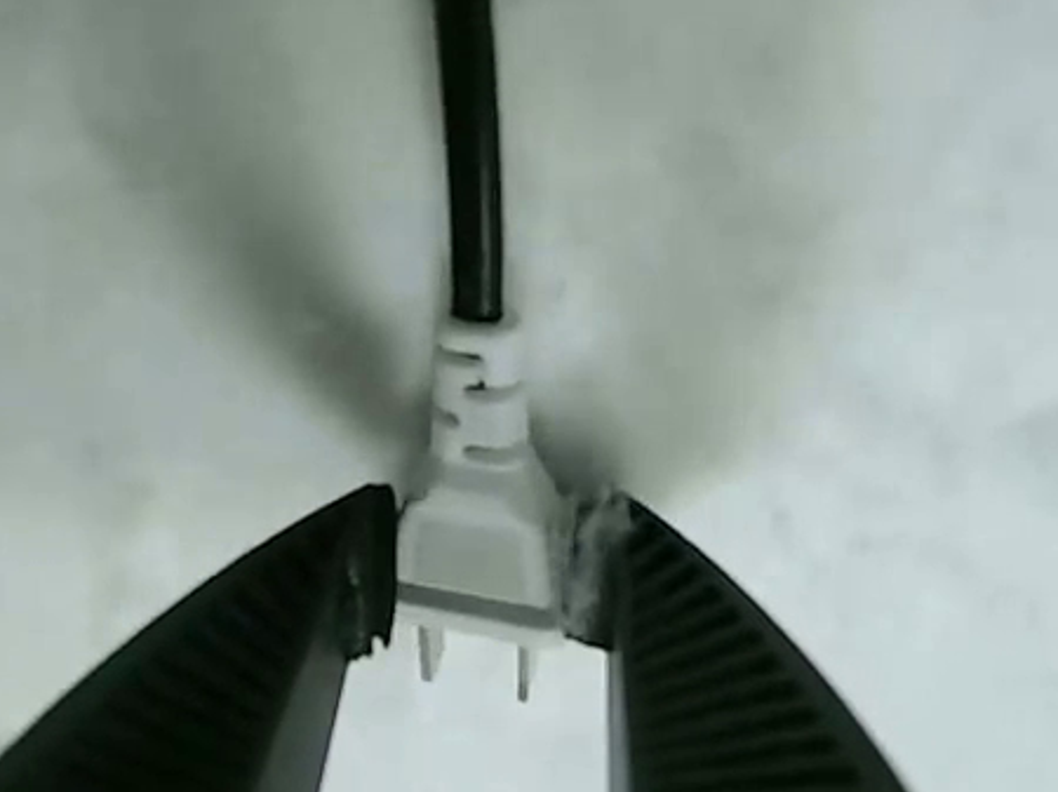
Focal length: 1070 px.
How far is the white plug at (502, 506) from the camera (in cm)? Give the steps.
Real size ~ 1.9 cm
Opposite edges: (409, 501), (567, 511)
Size in pixels = sqrt((567 - 409)**2 + (511 - 501)**2) = 158 px
Distance = focal length * real size / size in pixels = 1070 * 1.9 / 158 = 12.9 cm
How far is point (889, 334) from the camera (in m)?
0.111
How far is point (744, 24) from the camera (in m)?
0.096
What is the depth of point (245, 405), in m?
0.137
